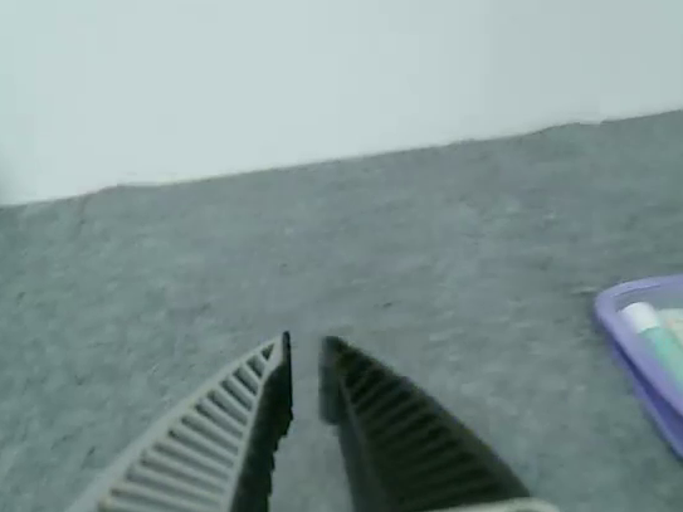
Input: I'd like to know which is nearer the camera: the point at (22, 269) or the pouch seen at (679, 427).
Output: pouch seen at (679, 427)
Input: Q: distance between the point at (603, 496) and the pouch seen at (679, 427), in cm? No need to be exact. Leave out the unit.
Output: 6
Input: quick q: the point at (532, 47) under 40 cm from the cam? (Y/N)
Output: N
